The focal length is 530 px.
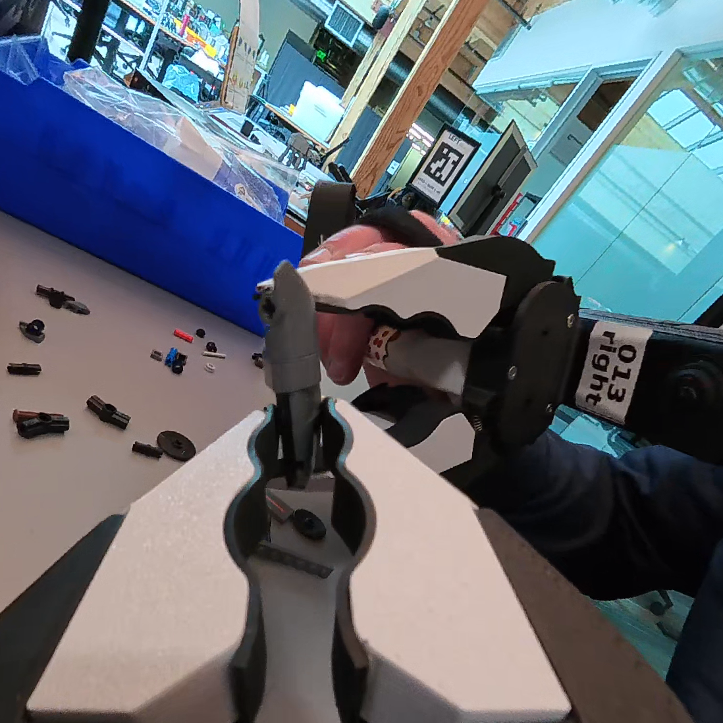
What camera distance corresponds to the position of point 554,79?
5.64 m

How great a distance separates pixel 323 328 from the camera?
23.7 centimetres

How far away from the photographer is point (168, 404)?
330 millimetres

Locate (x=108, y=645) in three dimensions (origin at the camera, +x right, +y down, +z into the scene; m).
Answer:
(-0.034, 0.038, 0.061)

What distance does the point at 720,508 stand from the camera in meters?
0.40

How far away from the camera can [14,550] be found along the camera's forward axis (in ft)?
0.59

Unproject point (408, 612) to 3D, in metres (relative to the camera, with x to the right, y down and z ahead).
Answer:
(0.006, 0.036, 0.071)

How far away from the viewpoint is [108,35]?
533.0 centimetres

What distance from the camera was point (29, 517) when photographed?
196mm

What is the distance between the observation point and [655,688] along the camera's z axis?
63 millimetres

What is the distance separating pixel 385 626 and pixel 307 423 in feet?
0.23

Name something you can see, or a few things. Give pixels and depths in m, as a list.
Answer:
- blue bin [114, 199]: 0.432 m
- grey lego assembly [294, 350]: 0.129 m
